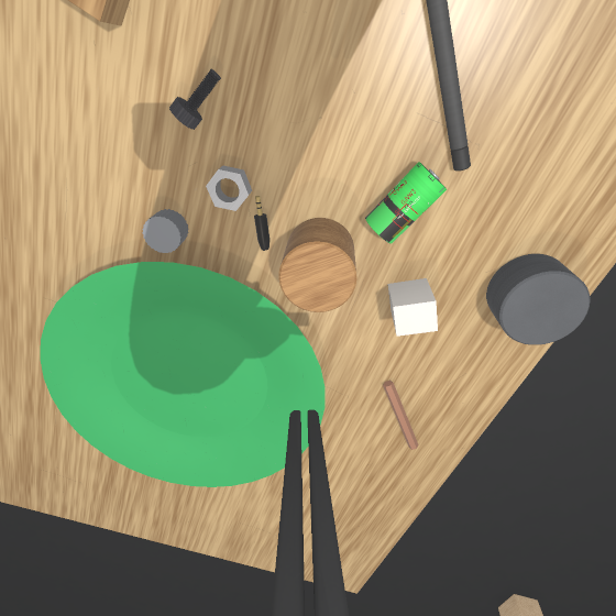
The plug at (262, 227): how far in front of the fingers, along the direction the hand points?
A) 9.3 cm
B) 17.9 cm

B)

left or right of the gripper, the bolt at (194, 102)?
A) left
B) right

A)

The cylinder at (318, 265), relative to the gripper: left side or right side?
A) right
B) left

A)

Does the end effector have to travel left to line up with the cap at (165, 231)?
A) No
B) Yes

B)

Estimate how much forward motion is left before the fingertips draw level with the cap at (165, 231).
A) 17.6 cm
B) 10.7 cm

A)

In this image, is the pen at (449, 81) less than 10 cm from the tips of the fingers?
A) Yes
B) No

B)

